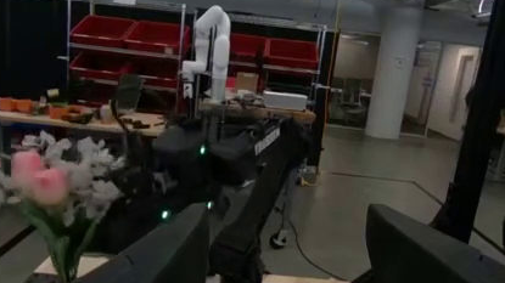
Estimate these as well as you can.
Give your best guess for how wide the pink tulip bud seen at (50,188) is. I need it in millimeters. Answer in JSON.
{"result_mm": 37}
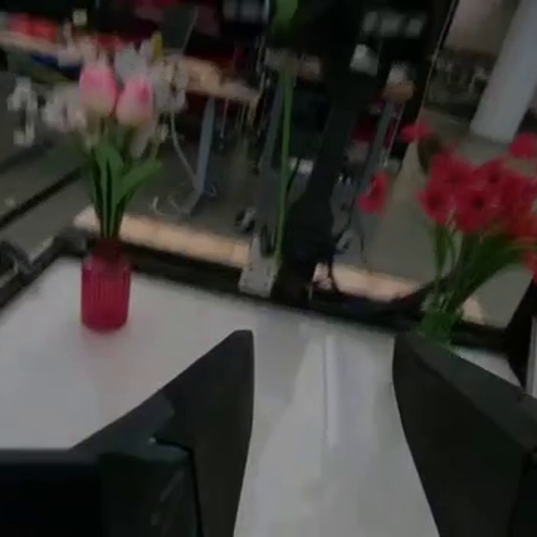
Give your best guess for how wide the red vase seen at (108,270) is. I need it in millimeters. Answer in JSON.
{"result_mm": 55}
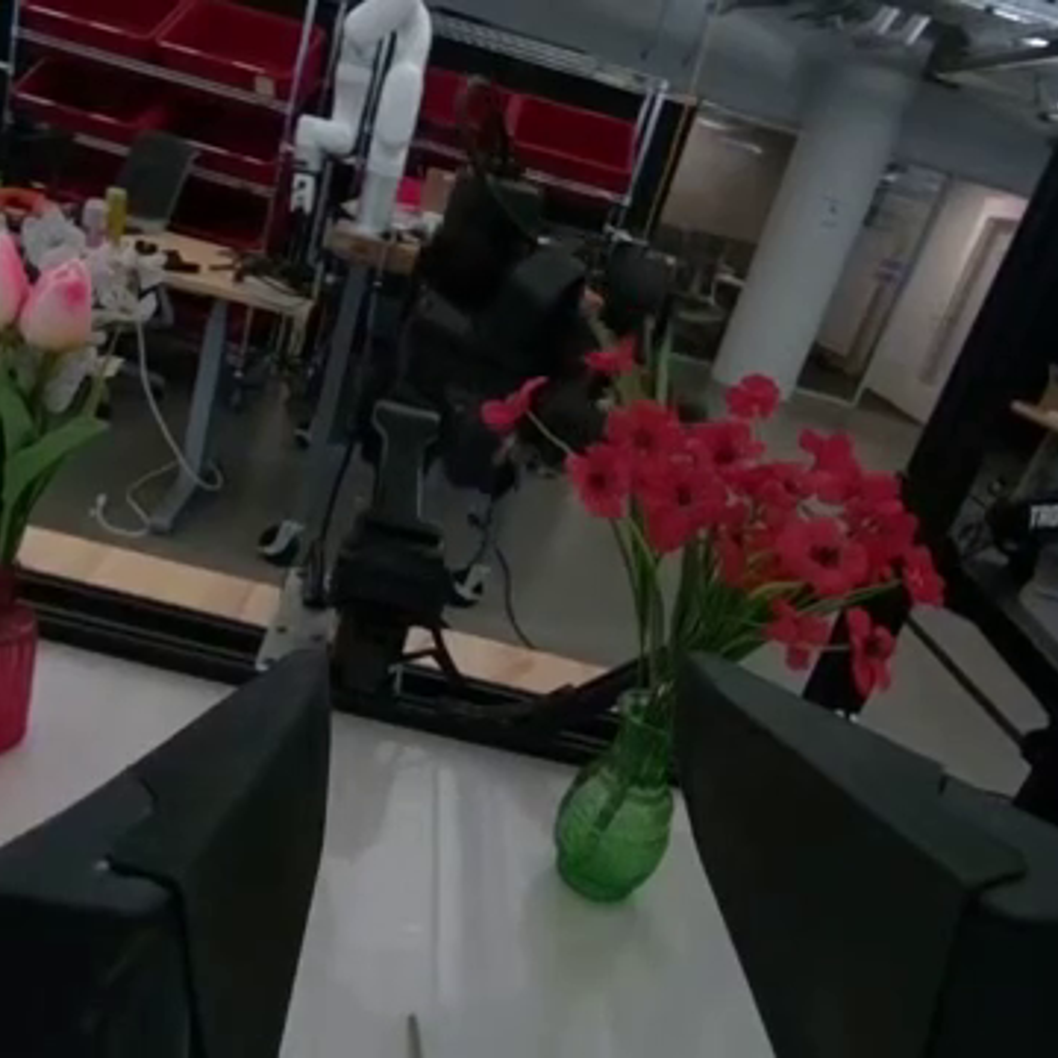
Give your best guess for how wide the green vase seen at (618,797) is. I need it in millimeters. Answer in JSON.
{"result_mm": 61}
